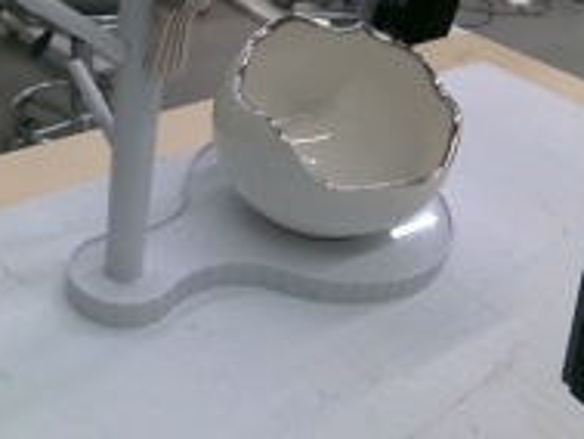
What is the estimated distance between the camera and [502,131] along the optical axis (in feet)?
1.94

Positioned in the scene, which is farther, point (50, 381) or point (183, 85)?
point (183, 85)

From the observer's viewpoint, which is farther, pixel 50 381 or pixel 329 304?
pixel 329 304

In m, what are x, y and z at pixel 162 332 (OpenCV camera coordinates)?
(-0.065, 0.057, 0.331)

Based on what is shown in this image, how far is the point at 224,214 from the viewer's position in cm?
39.6

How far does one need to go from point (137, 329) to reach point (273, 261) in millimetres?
84

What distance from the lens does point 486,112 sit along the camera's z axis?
0.62m

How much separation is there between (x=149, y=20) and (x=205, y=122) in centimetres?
28.8

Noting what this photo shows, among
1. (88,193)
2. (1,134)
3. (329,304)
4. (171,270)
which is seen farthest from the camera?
(1,134)

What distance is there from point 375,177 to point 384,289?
0.07m

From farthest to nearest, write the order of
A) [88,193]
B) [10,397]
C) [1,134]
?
[1,134]
[88,193]
[10,397]

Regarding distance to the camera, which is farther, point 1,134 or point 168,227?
point 1,134

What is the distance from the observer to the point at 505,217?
48.2cm

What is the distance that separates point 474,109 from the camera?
61.5 cm

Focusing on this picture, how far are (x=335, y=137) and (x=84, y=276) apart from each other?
18.6 cm

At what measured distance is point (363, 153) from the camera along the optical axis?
16.78 inches

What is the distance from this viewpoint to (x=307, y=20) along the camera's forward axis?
38.2 centimetres

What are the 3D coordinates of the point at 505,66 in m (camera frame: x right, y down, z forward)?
(0.224, -0.165, 0.768)

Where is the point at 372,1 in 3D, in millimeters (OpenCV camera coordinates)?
(267, -754, 2390)

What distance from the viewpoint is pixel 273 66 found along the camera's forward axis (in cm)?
39.6

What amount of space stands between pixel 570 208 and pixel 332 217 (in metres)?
0.23

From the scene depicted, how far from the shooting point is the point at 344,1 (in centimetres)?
239.4

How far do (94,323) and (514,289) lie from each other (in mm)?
246
